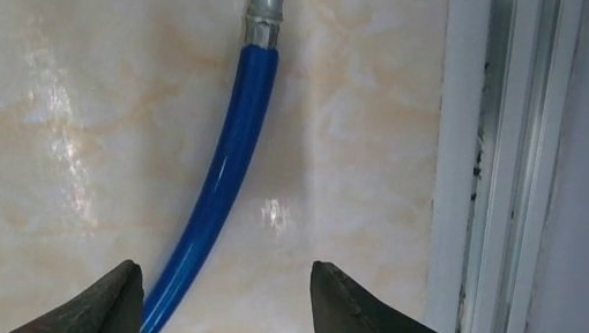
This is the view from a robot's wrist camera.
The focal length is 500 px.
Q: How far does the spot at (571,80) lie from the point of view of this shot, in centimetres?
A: 22.1 cm
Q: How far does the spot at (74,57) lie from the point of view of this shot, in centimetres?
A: 15.2 cm
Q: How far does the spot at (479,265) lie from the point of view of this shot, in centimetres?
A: 22.0 cm
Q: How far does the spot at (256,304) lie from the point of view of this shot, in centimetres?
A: 19.5 cm
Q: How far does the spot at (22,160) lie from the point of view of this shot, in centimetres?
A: 15.9 cm
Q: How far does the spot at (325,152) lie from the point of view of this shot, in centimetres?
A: 17.9 cm
